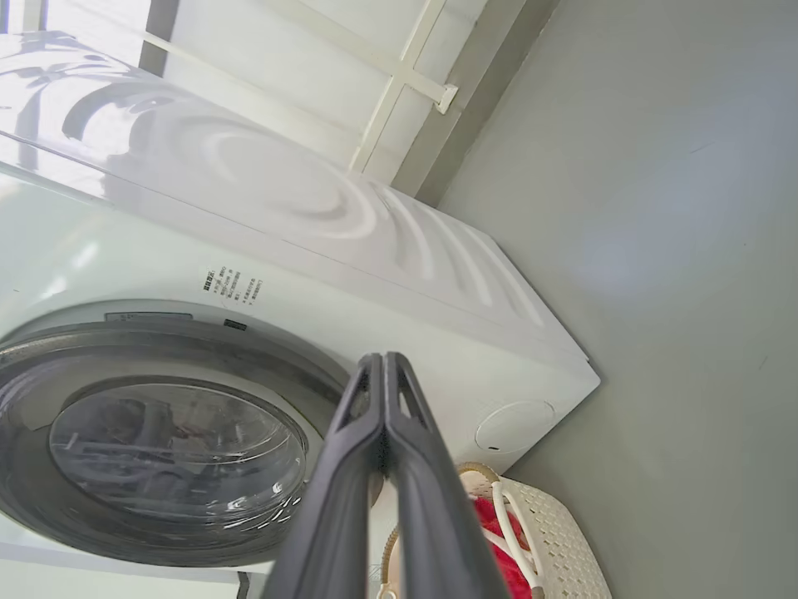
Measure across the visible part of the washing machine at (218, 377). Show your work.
True size ≈ 70.1 cm
Endpoints: (218, 106), (218, 566)
Size in pixels = 566 - 106 = 460 px
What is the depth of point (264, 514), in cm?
60.4
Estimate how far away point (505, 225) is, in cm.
91.7
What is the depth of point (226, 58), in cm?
112.0
